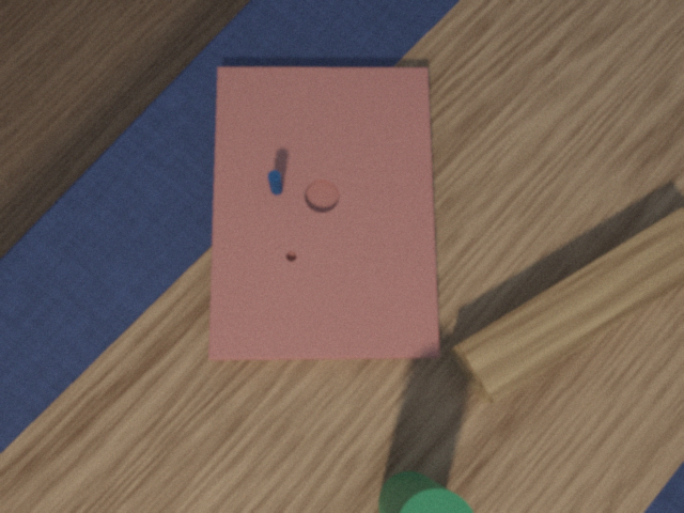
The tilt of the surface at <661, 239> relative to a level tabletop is 0°.
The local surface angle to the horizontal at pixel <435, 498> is 0°.
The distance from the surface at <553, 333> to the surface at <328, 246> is 4 in.
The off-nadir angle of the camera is 13°.
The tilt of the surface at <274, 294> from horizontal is 0°.
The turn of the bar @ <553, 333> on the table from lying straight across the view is 31°.
